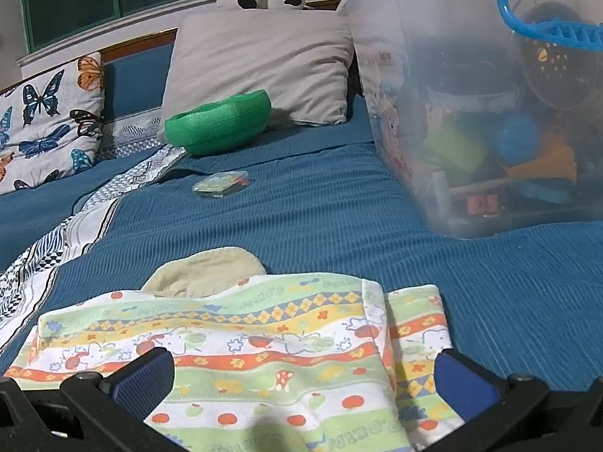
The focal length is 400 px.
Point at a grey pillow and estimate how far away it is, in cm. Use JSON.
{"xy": [261, 69], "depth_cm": 105.1}
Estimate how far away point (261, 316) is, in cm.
26.1
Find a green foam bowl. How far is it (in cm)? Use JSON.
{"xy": [220, 123], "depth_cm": 82.2}
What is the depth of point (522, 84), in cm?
27.8
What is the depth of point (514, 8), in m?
0.231
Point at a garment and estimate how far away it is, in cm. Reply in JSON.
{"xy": [261, 367], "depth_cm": 21.3}
